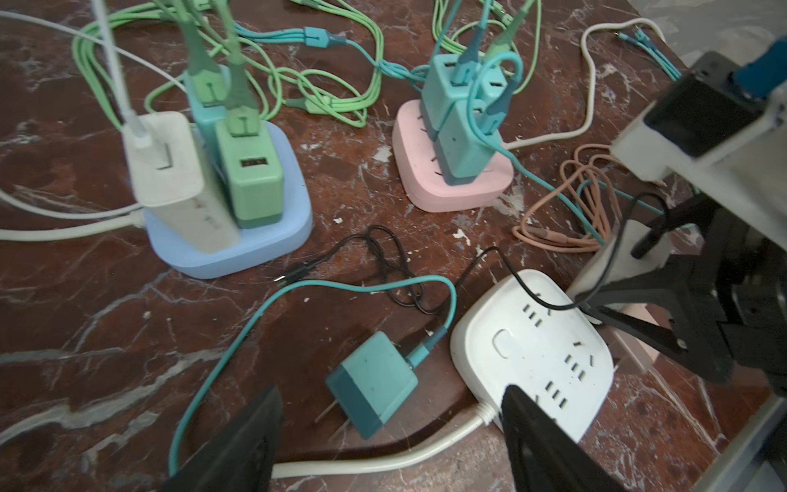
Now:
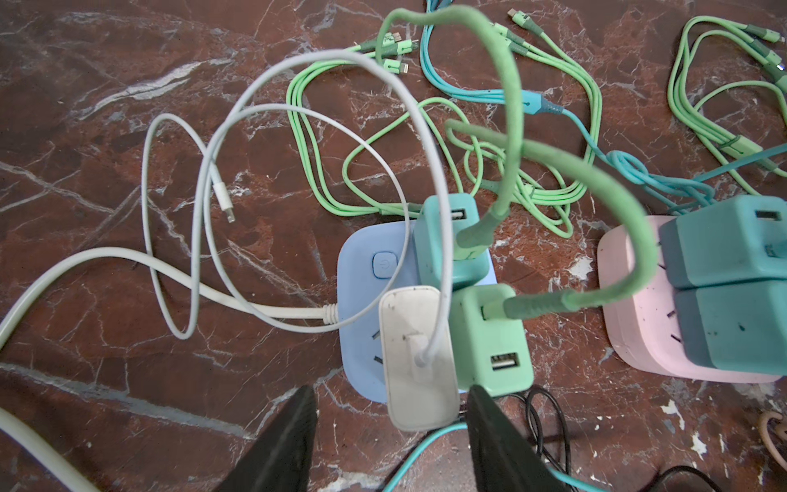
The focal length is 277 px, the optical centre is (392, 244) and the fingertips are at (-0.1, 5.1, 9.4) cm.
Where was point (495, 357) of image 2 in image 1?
[244, 160]
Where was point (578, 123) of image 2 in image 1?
[363, 51]
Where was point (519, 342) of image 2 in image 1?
[268, 151]
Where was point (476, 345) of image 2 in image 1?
[225, 153]
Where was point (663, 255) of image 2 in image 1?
[424, 123]
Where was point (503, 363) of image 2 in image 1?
[253, 164]
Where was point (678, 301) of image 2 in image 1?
[436, 148]
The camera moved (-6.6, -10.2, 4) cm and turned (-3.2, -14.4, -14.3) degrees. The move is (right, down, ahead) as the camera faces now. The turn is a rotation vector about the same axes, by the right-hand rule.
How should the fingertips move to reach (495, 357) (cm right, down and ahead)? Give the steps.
In image 1: (244, 160)
Lens distortion: small
With the camera's turn undone = (244, 160) rotated by (3.2, 14.4, 14.3) degrees = (346, 127)
Shift in y = 127 - 357 = -230 px
Pixels from centre = 127 - 244 = -117 px
Depth = (focal length * move down - pixels from centre * move ahead) / shift = (277 * (-10.2) - (-117) * 4) / (-230) = (-2825.4 - (-468)) / (-230) = -2357.4 / (-230) = 10.2 cm
Right of the camera: about 3.9 cm
Down from the camera: about 3.9 cm
Offset = (right, down, depth) - fingertips = (3.9, 3.9, 10.2) - (-0.1, 5.1, 9.4) = (4.0, -1.2, 0.8) cm
Between the fingers? maybe
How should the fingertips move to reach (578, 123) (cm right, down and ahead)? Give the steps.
In image 1: (363, 51)
Lens distortion: small, but non-square pixels can throw off triangulation
Depth by eye: about 22.4 cm
Right of the camera: about 15.2 cm
Down from the camera: about -9.2 cm
Offset = (right, down, depth) - fingertips = (15.2, -9.2, 22.4) - (-0.1, 5.1, 9.4) = (15.3, -14.3, 13.0) cm
Between the fingers? no
